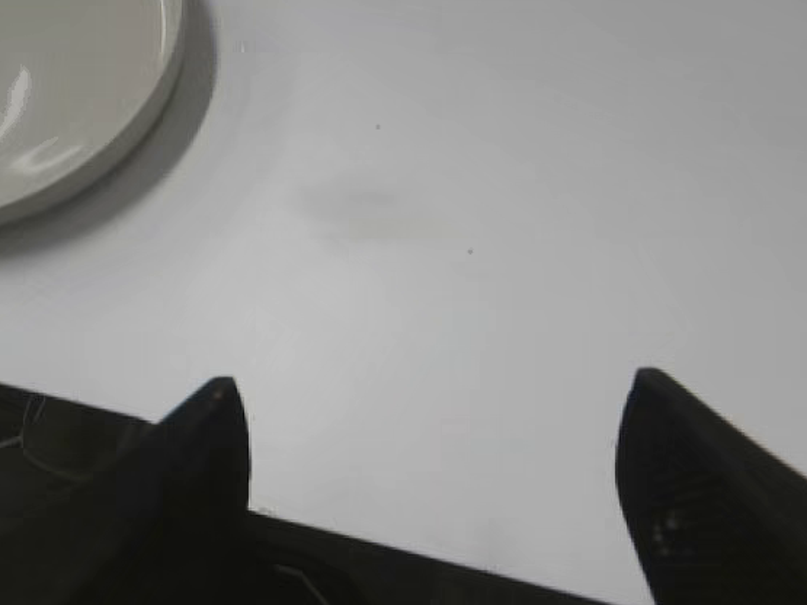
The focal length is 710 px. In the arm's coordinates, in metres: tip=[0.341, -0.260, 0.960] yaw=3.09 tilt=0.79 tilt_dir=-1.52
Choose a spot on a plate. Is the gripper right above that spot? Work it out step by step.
Plate: pixel (64, 89)
Where the gripper would land: (476, 499)
Gap right in the picture ≈ -0.188 m
Gap up in the picture ≈ 0.189 m
Picture right, in the arm's axes = (cos(yaw), sin(yaw)) = (cos(3.09), sin(3.09)) = (-0.999, 0.052)
Picture up, in the arm's axes = (-sin(yaw), cos(yaw)) = (-0.052, -0.999)
Move = gap right × picture right + gap up × picture up = -0.188 × (-0.999, 0.052) + 0.189 × (-0.052, -0.999) = (0.178, -0.199) m
Target = tip + move = (0.341, -0.260) + (0.178, -0.199) = (0.519, -0.459) m
Distance to move = √(0.178² + (-0.199)²) = 0.267 m
Lined up (within 0.02 m)? 0.267 ≥ 0.02, so no
